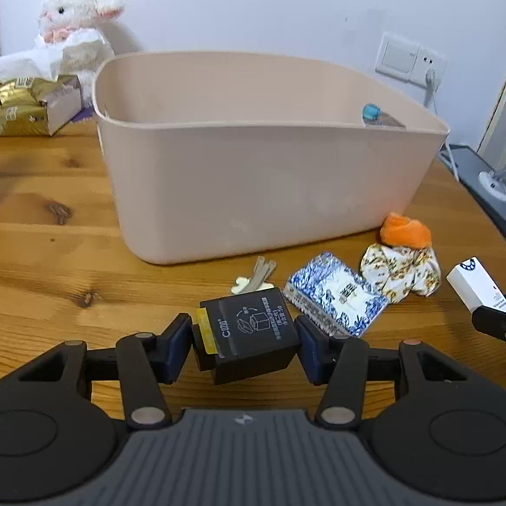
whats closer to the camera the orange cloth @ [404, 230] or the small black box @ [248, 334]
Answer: small black box
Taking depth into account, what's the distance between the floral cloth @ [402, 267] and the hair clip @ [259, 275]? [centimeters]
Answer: 11.7
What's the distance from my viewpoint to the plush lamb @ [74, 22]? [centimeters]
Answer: 34.9
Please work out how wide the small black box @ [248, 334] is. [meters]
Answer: 0.041
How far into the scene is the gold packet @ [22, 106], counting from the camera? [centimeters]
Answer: 32.6
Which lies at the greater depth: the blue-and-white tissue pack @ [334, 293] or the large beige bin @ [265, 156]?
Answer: blue-and-white tissue pack
